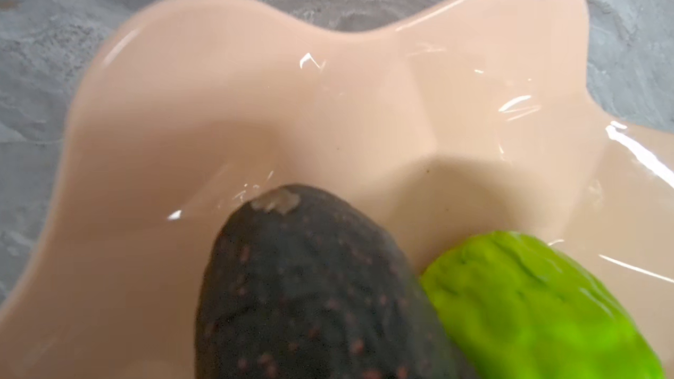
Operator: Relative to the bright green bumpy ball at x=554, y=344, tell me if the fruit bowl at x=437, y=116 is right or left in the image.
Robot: left
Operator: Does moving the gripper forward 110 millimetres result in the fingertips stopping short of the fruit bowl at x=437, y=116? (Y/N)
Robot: N
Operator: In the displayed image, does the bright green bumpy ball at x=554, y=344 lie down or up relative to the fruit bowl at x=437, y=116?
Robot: down
